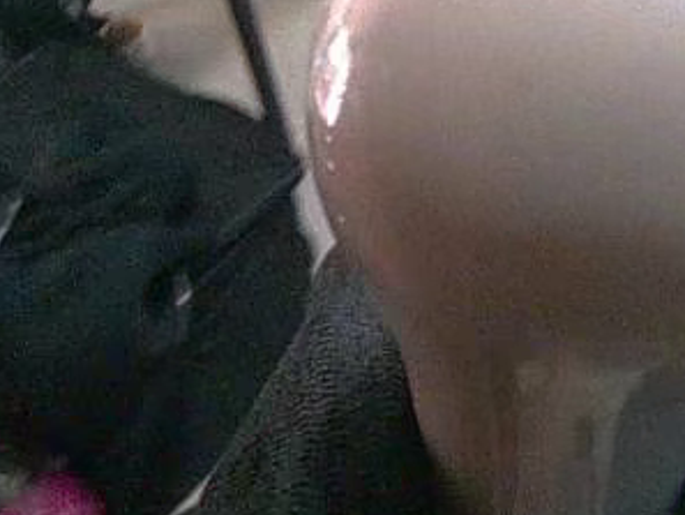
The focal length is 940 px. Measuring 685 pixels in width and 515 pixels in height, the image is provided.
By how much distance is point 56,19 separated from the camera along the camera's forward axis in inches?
42.82

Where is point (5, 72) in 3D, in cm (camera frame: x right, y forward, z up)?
(-34.9, 101.8, 19.4)

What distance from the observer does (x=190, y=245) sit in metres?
0.77

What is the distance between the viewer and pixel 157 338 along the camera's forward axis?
73.6cm

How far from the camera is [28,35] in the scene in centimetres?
106.6

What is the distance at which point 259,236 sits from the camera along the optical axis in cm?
83.5

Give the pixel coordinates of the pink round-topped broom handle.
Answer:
(586,81)

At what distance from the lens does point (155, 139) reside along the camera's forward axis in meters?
0.90

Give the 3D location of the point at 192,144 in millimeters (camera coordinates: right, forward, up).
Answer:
(-140, 906, 106)

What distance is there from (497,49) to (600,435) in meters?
0.02

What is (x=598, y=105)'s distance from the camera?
0.185 ft

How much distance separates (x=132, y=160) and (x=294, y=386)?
0.79 meters

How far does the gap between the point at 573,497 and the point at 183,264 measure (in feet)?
2.37

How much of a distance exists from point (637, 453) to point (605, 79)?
23 mm

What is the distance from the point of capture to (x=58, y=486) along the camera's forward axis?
762mm
